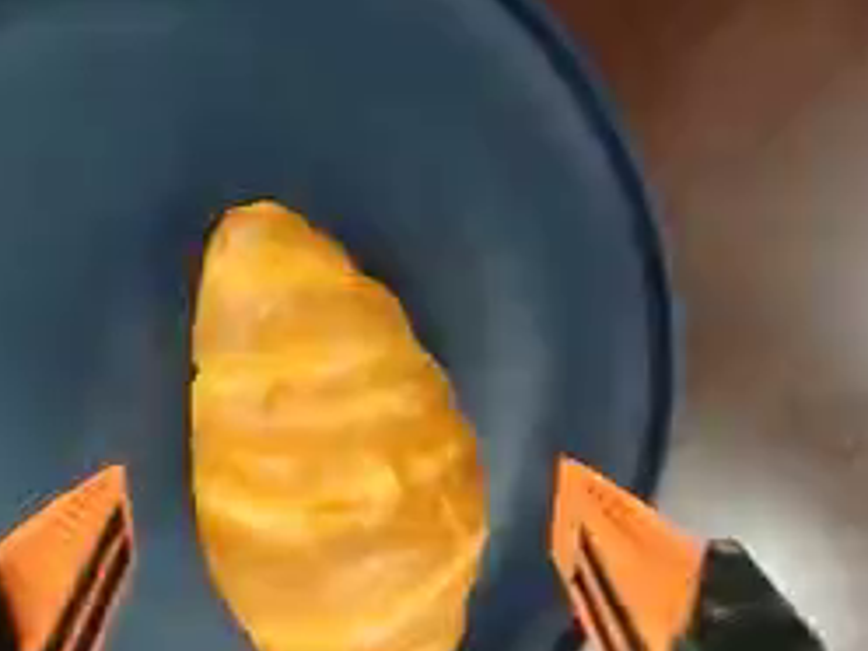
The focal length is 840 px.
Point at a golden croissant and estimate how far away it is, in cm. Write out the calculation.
Pixel: (334, 449)
Edge pixels: (194, 496), (480, 484)
Apparent span = √((480 - 194)² + (496 - 484)²) = 286 px
Actual span ≈ 6.3 cm
Distance from the camera = focal length · actual span / apparent span = 840 · 6.3 / 286 = 18.5 cm
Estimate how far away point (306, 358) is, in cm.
17.5
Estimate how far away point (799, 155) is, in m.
0.216
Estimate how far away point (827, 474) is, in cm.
23.5
